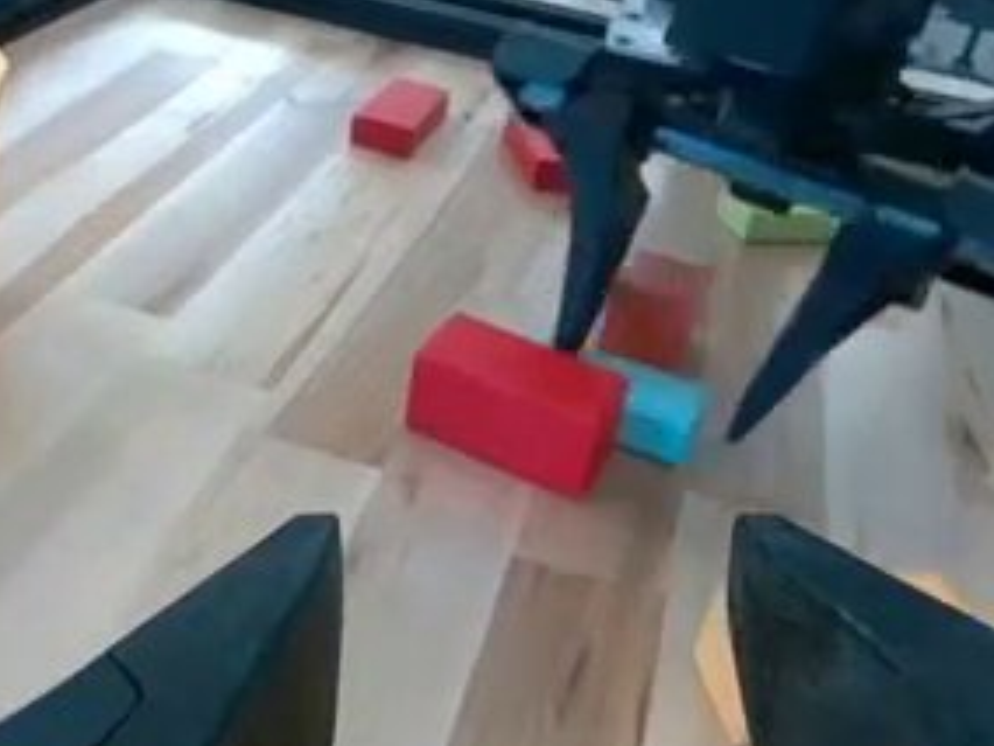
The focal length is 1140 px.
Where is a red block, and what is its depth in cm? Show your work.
Location: (512, 401)
Edges: (490, 461), (537, 344)
Size in pixels = √((537 - 490)² + (461 - 344)²) = 126 px
Actual size ≈ 3.8 cm
Depth = focal length × actual size / size in pixels = 1140 × 3.8 / 126 = 34.4 cm
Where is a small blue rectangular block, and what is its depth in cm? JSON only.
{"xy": [666, 397], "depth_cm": 36.2}
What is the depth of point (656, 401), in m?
0.359
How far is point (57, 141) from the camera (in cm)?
48.6
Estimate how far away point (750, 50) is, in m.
0.298
